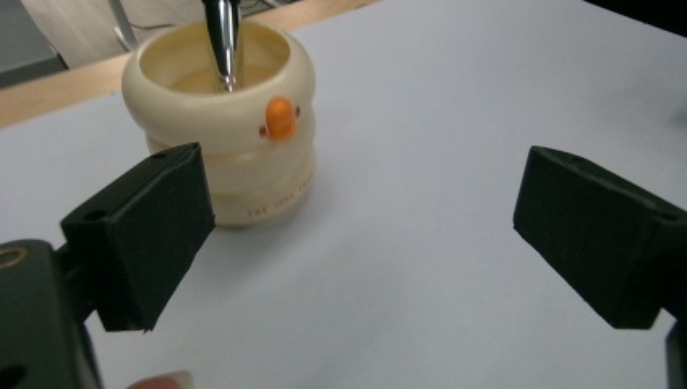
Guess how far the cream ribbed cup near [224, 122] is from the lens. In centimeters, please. 16.9 centimeters
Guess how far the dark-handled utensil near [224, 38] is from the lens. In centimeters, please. 19.3 centimeters
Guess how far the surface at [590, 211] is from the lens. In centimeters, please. 7.3 centimeters
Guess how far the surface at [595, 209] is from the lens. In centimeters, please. 7.1 centimeters
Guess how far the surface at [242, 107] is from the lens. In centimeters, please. 16.8 centimeters
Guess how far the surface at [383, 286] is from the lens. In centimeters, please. 21.4 centimeters
